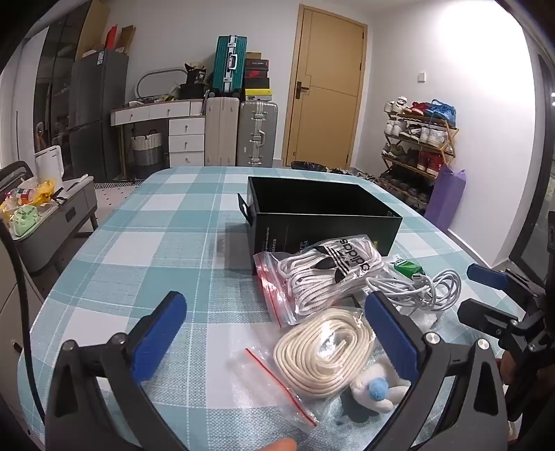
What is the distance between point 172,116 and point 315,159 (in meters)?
1.708

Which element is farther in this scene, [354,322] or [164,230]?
[164,230]

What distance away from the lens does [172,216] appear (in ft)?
1.029

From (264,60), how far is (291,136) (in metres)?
0.958

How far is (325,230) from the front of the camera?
20.7cm

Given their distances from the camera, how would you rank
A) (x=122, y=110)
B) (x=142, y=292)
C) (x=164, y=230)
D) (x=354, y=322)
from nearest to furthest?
(x=354, y=322)
(x=142, y=292)
(x=164, y=230)
(x=122, y=110)

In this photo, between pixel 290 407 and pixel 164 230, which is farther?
pixel 164 230

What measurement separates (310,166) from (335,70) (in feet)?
5.075

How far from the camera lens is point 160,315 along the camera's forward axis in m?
0.083

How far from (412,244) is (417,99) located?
188.3 centimetres

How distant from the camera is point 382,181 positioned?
1.736 m

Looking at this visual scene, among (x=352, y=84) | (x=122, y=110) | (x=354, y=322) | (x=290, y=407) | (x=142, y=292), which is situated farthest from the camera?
(x=352, y=84)

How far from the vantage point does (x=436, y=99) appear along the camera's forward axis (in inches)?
43.78

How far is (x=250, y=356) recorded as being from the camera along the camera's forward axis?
14.2cm

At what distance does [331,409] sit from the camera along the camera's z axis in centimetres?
10.5

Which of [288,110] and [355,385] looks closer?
[355,385]

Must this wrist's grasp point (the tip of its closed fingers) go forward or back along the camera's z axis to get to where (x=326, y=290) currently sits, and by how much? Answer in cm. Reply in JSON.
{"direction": "forward", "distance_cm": 3.1}

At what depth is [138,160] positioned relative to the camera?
166.1 centimetres

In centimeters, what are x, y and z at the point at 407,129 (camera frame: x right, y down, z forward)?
(104.9, -80.7, 131.8)

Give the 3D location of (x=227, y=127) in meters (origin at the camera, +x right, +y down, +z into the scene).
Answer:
(-0.433, -0.920, 1.705)

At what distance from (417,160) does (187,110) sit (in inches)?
77.46

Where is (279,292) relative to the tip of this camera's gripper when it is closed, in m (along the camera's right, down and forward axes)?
(0.003, 0.014, 0.032)

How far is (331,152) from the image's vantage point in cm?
246.6

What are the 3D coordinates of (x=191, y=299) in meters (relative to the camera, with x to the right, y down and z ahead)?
(-0.079, 0.064, 0.183)

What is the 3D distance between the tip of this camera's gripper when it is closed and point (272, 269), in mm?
50

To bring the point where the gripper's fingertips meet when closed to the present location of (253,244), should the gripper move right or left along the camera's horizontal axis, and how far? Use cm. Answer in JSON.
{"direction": "left", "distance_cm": 2.1}

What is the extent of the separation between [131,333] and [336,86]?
2.726 m
